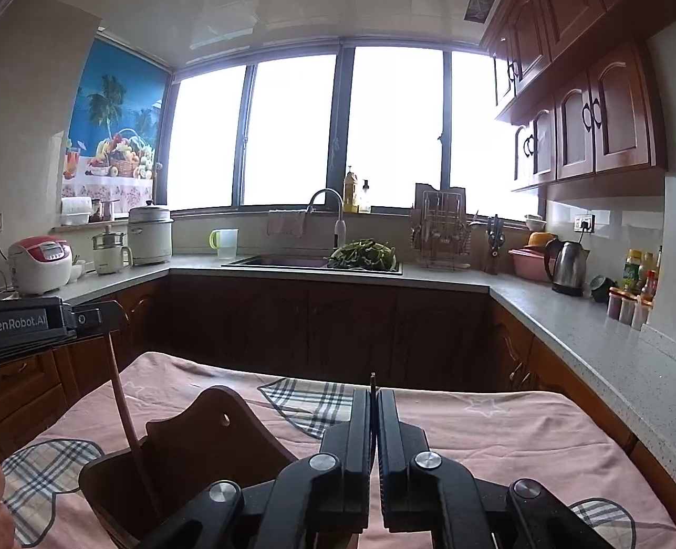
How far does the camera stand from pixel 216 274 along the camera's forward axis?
1.35m

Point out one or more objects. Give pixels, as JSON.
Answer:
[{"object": "window", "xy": [289, 127]}]

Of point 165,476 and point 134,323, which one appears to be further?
point 134,323

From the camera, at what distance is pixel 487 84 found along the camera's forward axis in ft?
5.56

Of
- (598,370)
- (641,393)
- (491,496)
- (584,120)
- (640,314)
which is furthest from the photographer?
(584,120)

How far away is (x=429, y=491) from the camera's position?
64 mm

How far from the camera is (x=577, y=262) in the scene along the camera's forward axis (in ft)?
3.47

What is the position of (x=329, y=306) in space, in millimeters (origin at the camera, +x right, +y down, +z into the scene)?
(-34, 128, 1286)

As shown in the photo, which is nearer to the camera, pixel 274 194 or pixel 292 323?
pixel 292 323

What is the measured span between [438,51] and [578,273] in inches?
65.62

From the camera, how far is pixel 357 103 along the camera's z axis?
6.184 ft

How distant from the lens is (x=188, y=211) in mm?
2105

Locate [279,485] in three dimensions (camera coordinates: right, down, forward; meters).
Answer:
(-0.015, 0.049, 0.064)

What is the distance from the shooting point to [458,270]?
1.49m

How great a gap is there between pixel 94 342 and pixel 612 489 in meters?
1.43

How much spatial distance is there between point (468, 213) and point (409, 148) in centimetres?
54.0

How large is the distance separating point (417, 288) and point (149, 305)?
1.15m

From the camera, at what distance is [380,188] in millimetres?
1918
